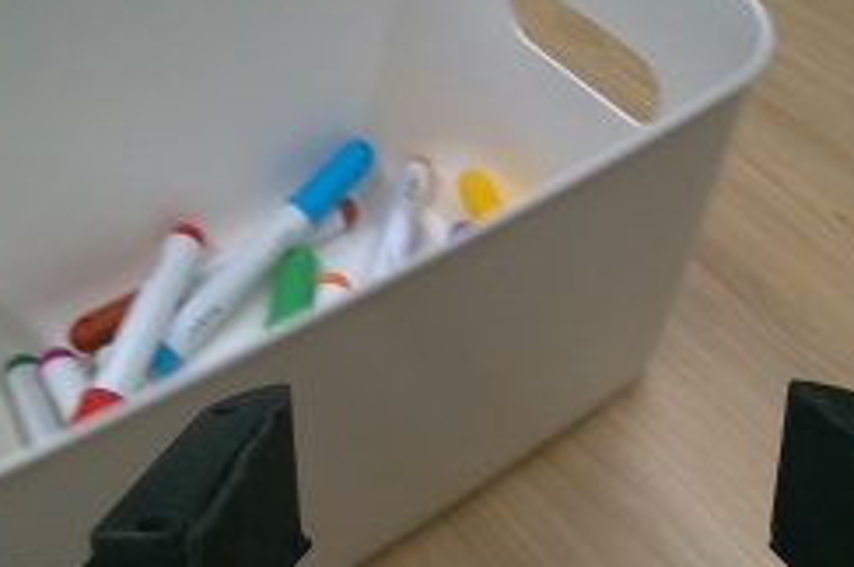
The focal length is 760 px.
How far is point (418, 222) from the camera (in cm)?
33.7
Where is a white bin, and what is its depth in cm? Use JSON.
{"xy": [1, 110], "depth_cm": 25.2}
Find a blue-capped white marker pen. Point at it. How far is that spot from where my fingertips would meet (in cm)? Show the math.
Where the fingertips would meet: pixel (531, 422), depth ~ 11.2 cm
Blue-capped white marker pen: pixel (222, 292), depth ~ 32.2 cm
Ahead = object depth - fingertip depth = 32.2 - 11.2 = 21.0 cm
Right of the fingertips ~ -11.4 cm
Down from the fingertips ~ -4.3 cm
Total distance = sqrt(ahead**2 + right**2 + down**2) = sqrt(21.0**2 + (-11.4)**2 + (-4.3)**2) = 24.3 cm
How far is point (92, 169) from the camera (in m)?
0.284
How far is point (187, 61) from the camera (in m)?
0.279
